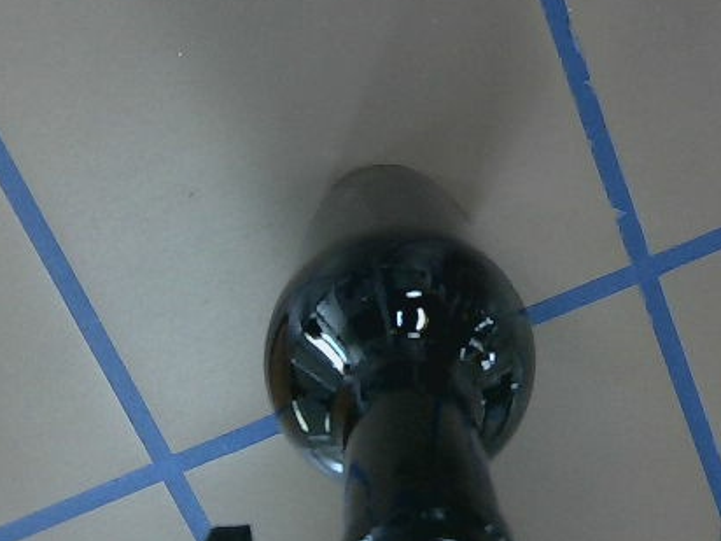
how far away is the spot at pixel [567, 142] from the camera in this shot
The depth is 0.347 m.

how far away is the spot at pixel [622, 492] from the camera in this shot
The depth is 0.391 m.

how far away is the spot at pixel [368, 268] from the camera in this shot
The depth is 0.206 m.

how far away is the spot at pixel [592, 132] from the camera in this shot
The depth is 0.346 m.

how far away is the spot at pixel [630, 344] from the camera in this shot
The depth is 0.371 m.

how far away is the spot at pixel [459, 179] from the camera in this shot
The depth is 0.352 m.

